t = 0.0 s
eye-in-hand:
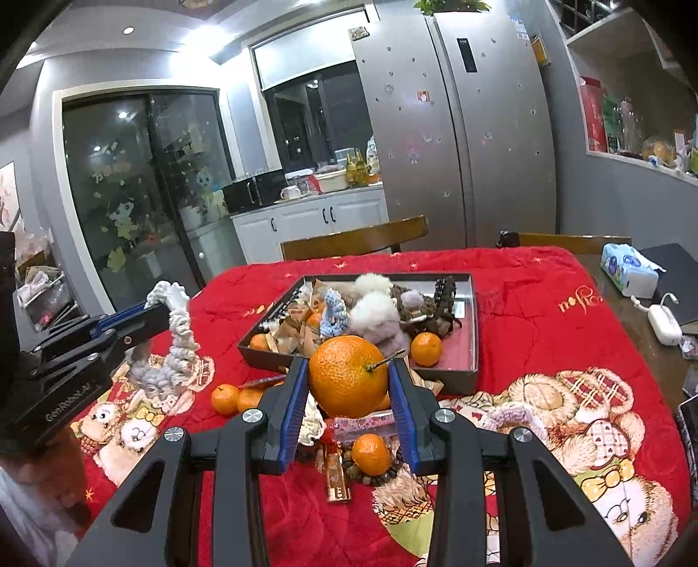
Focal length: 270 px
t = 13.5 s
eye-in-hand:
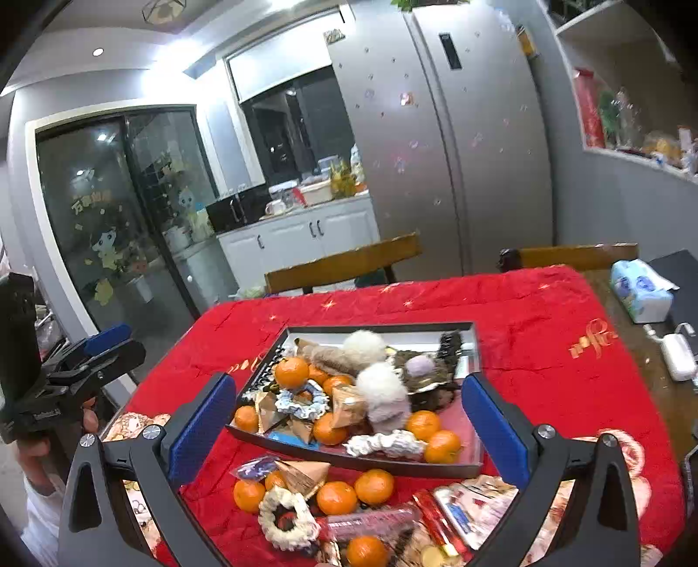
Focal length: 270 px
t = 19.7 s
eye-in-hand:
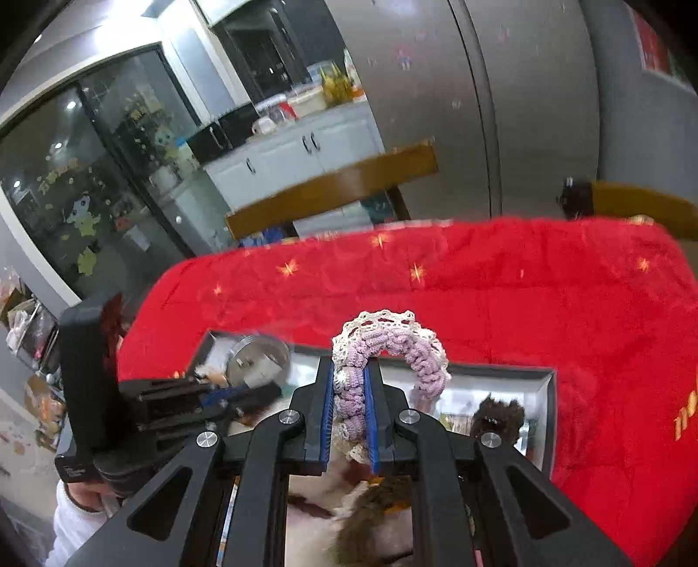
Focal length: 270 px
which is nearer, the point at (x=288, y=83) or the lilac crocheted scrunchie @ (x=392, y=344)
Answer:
the lilac crocheted scrunchie @ (x=392, y=344)
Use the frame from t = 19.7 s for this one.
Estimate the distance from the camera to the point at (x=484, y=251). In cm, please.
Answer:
around 24.9 cm
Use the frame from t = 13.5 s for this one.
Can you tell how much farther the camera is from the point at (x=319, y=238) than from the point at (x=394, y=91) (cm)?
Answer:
around 90.9 cm
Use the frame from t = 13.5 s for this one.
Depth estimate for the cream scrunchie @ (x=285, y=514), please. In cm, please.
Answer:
around 18.5 cm
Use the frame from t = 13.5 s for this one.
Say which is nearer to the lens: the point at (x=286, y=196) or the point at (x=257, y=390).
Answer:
the point at (x=257, y=390)
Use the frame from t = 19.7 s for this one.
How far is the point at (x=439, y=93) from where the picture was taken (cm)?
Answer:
around 67.7 cm
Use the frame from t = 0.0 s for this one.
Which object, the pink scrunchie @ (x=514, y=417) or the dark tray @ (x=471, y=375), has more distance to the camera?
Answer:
the dark tray
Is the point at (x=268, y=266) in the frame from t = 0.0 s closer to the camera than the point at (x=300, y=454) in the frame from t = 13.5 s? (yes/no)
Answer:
no
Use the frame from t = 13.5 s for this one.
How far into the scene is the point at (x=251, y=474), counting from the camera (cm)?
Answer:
around 23.1 cm
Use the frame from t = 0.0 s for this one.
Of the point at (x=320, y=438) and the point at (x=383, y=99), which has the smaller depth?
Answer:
the point at (x=320, y=438)
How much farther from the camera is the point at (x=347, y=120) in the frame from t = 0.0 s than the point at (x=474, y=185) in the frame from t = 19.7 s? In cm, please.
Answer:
90.1 cm
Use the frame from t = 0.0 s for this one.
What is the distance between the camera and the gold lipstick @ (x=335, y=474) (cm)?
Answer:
around 20.1 cm
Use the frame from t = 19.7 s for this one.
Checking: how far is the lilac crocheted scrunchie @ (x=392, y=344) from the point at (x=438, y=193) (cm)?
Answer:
around 104.6 cm
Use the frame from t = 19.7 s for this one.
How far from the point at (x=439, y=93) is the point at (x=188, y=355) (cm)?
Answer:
around 99.7 cm
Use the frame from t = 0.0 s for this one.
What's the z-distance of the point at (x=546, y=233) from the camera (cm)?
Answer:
around 106.6 cm
